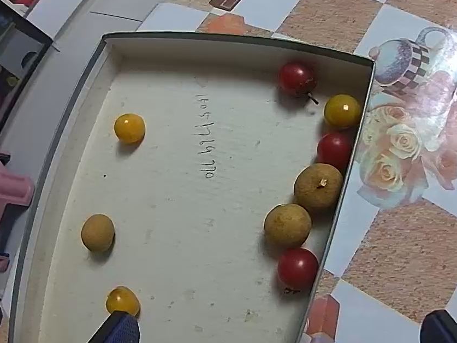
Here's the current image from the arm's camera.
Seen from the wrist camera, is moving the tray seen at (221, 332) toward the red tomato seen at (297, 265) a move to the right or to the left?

right

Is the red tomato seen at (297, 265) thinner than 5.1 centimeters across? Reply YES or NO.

YES

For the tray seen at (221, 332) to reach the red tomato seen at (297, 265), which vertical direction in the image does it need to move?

up

